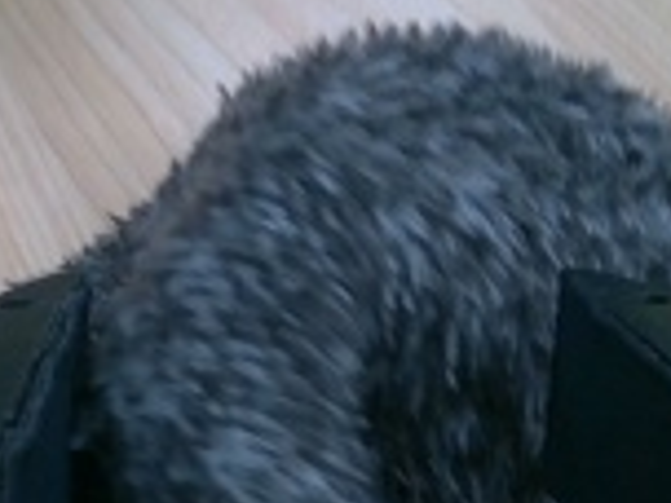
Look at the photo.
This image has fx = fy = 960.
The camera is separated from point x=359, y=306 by 4 inches.
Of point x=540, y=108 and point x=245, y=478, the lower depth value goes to point x=245, y=478.
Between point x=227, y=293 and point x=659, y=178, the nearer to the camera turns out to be point x=227, y=293.
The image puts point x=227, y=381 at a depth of 3 inches.
